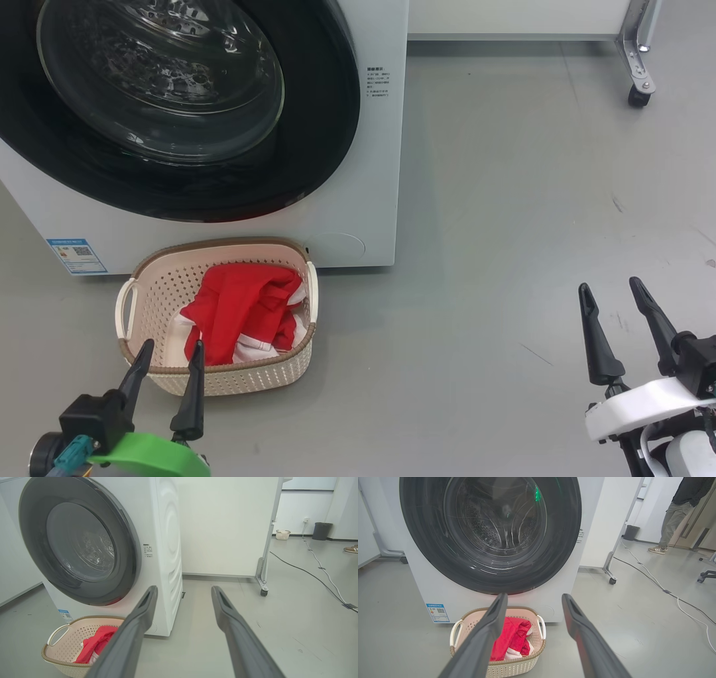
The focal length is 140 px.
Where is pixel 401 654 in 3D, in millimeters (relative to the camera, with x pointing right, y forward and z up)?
(-444, 416, -233)

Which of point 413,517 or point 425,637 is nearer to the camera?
point 413,517

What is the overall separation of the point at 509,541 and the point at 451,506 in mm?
184

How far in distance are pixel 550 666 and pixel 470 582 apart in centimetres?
40.9

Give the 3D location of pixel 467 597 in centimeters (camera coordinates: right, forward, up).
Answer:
(-26.0, 49.9, -5.3)

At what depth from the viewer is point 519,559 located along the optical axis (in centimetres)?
45.8

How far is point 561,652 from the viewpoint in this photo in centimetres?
54.9

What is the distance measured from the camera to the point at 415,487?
0.989ft

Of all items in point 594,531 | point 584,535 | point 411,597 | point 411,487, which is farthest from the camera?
point 594,531

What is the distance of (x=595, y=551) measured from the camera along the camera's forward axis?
41.76 inches

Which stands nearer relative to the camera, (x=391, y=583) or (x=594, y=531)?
(x=391, y=583)

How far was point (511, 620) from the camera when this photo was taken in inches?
19.52

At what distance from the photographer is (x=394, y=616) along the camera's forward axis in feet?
1.741

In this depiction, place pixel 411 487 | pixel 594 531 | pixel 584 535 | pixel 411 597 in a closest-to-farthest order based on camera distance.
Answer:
pixel 411 487, pixel 584 535, pixel 411 597, pixel 594 531

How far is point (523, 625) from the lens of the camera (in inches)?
19.54

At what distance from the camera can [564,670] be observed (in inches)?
19.32

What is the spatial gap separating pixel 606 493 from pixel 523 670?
1.066 metres

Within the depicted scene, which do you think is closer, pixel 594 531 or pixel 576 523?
pixel 576 523

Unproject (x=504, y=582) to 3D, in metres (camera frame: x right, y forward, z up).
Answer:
(-0.110, 0.455, 0.004)

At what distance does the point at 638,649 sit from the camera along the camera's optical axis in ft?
2.114

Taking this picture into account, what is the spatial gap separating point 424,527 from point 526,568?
0.299m

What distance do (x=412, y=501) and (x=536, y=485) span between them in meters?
0.306

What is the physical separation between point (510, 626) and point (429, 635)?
0.320 meters
